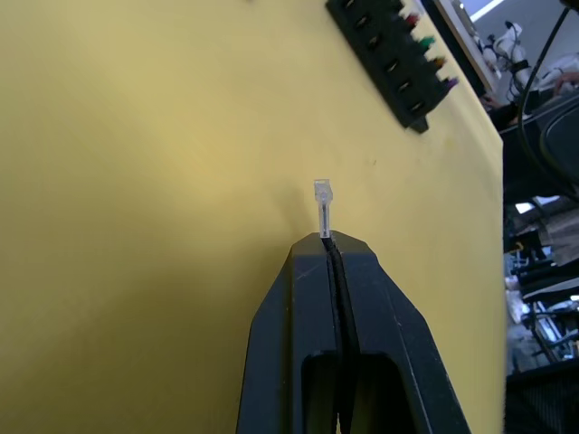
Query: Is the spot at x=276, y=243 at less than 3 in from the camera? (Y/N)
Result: N
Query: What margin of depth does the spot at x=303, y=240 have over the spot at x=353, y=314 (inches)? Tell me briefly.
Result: Just about 1.1 in.
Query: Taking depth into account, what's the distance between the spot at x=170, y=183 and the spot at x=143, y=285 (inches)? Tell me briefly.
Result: About 1.1 in, straight-line.
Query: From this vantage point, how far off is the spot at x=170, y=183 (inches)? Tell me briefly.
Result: 3.6 in from the camera.
